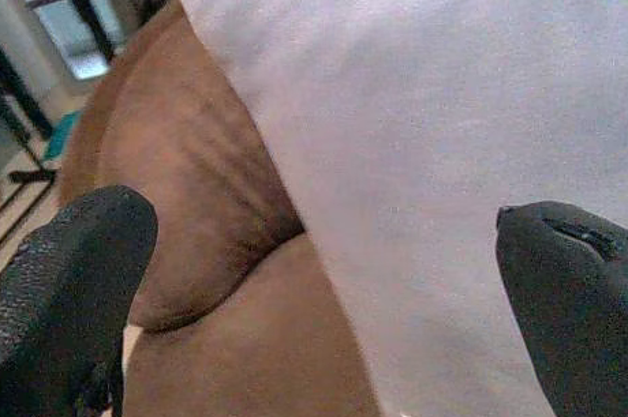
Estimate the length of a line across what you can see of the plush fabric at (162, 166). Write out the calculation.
Real size: about 32.3 cm
Endpoints: (113, 71), (228, 294)
Apparent size = sqrt((228 - 113)^2 + (294 - 71)^2) = 251 px
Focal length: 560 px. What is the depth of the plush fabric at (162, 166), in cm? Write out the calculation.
Distance from the camera = focal length * real size / apparent size = 560 * 32.3 / 251 = 72.1 cm
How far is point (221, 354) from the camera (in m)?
0.647
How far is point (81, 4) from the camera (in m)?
1.004
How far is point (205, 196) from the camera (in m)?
0.694
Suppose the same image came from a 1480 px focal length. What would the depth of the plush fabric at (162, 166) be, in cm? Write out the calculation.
Distance from the camera = focal length * real size / apparent size = 1480 * 32.3 / 251 = 190.5 cm
